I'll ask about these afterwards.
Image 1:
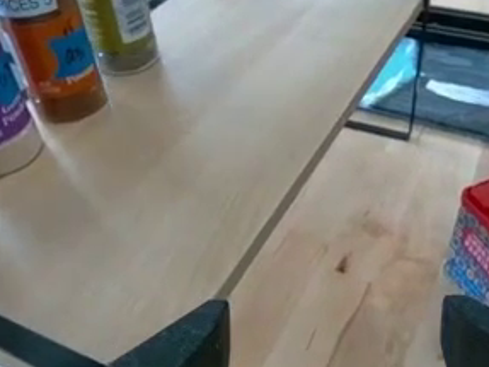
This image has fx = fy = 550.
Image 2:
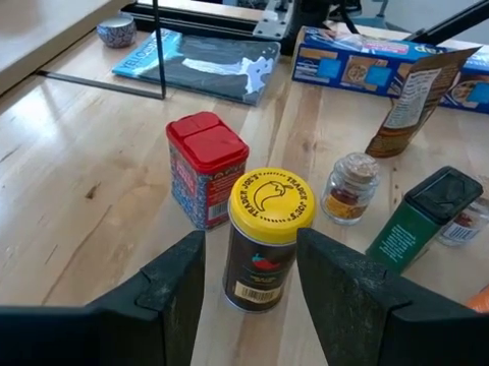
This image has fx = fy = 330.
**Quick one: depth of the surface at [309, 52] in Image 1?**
392 mm from the camera.

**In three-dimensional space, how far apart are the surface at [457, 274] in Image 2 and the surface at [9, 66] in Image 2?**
I'd say 373 mm.

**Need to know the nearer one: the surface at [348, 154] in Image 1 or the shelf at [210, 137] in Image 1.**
Should be the shelf at [210, 137] in Image 1.

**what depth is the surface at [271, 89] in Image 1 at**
I'd estimate 359 mm.

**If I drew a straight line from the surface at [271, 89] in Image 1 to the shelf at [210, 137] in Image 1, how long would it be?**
That's roughly 60 mm.

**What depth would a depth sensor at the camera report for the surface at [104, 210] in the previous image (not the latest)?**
It's about 287 mm away.

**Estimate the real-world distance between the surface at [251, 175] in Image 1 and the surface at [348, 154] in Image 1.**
Best guess: 260 mm.

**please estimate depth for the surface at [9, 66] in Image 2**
About 192 mm from the camera.

